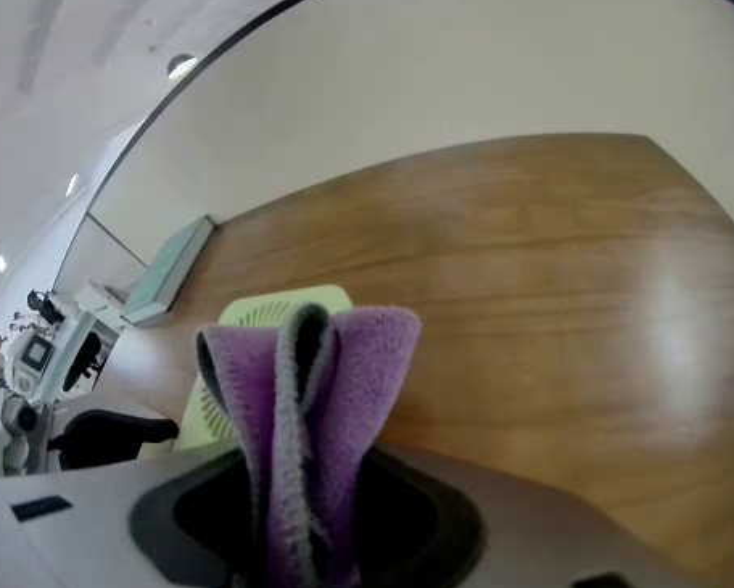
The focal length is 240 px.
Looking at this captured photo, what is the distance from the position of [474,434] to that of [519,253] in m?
0.145

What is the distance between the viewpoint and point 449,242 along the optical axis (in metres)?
0.225

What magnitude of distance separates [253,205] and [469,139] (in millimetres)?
399

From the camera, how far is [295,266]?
278 millimetres

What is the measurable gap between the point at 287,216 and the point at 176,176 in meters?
0.283

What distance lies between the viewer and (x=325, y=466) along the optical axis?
0.237 feet

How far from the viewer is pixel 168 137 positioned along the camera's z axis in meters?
0.312

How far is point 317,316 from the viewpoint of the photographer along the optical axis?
9.2 centimetres

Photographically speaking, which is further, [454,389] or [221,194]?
[221,194]

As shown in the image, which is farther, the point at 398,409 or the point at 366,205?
the point at 366,205

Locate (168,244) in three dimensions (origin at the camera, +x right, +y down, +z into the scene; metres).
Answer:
(-0.463, -0.130, 0.452)

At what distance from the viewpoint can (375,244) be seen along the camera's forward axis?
0.256 metres

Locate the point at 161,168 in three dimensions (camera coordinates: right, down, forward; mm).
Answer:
(-403, -273, 359)

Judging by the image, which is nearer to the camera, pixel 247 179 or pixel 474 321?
pixel 474 321

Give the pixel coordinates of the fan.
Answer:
[277, 313]

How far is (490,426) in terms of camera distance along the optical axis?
0.409ft

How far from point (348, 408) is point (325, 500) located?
3.4 centimetres

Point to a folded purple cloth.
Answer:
[309, 403]

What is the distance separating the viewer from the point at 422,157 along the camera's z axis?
0.348 metres
